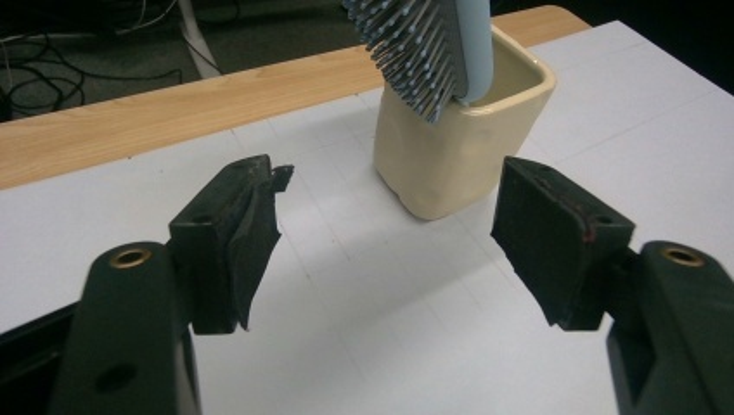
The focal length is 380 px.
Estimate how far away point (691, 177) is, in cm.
34.4
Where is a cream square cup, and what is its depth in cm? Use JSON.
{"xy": [437, 159], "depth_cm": 22.2}
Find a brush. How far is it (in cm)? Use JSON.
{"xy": [426, 37], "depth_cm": 13.8}
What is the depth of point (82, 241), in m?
0.24
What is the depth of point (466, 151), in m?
0.21
